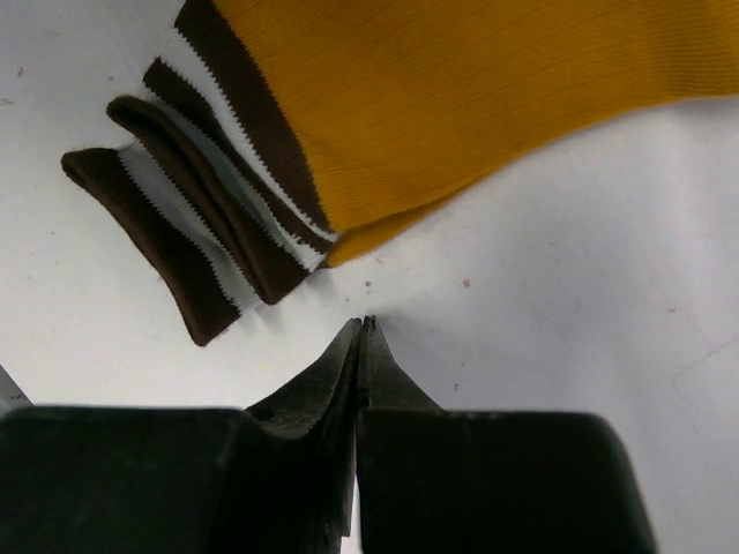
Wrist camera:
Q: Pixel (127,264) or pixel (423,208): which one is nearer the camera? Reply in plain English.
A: Going with pixel (423,208).
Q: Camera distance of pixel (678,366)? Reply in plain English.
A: 13.2 centimeters, roughly.
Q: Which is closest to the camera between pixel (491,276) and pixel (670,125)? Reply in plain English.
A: Pixel (670,125) is nearer the lens.
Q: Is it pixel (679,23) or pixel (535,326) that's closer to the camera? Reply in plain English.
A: Pixel (679,23).
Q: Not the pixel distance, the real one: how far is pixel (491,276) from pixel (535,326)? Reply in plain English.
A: Close to 2.1 centimeters.
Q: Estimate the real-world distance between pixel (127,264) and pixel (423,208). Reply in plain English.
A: 11.9 centimeters
